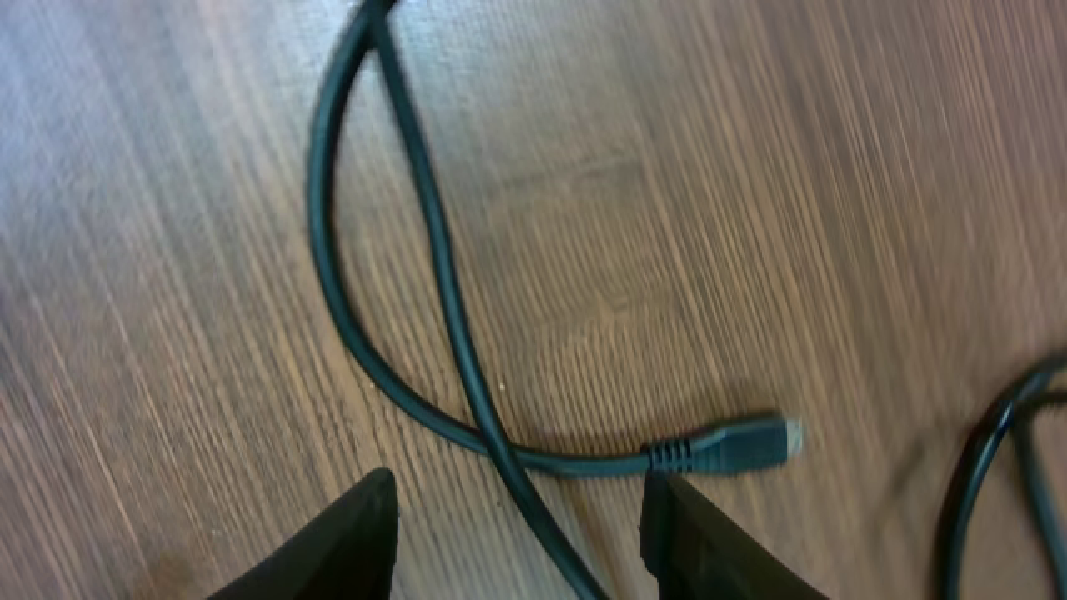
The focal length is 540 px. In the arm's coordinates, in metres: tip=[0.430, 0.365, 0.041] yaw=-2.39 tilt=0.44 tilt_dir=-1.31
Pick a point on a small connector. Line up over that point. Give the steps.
Small connector: pixel (746, 444)
Going straight down, the gripper lands at: (490, 427)
Offset right in the picture ≈ 0.072 m
Offset up in the picture ≈ -0.008 m
Picture right, in the arm's axes = (cos(yaw), sin(yaw)) = (cos(-2.39), sin(-2.39)) = (-0.731, -0.683)
Picture up, in the arm's axes = (-sin(yaw), cos(yaw)) = (0.683, -0.731)
Move = offset right × picture right + offset up × picture up = 0.072 × (-0.731, -0.683) + (-0.008) × (0.683, -0.731) = (-0.058, -0.043) m
Target = tip + move = (0.430, 0.365) + (-0.058, -0.043) = (0.372, 0.322) m
Distance to move = √((-0.058)² + (-0.043)²) = 0.072 m
Already lined up (within 0.02 m)? 0.072 ≥ 0.02, so no
